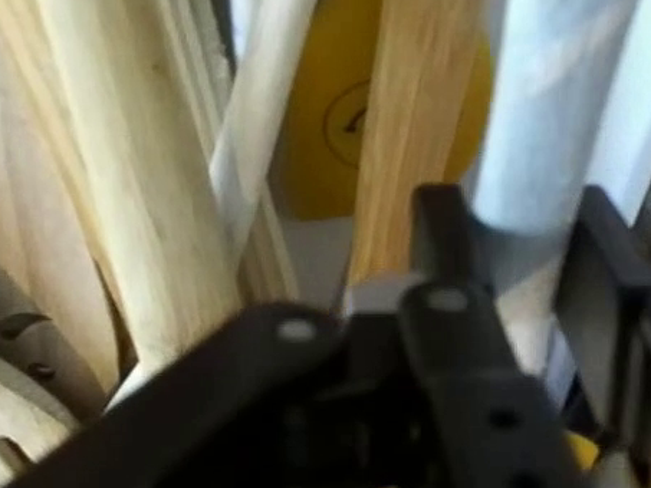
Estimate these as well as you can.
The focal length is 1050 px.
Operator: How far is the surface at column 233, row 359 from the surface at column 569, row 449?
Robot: ~3.7 cm
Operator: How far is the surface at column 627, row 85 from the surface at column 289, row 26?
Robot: ~8.2 cm
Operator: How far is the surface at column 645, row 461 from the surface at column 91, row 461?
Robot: ~7.0 cm
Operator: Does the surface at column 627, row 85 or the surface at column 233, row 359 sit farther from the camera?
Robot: the surface at column 627, row 85
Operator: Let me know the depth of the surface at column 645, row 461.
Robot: ~13.4 cm
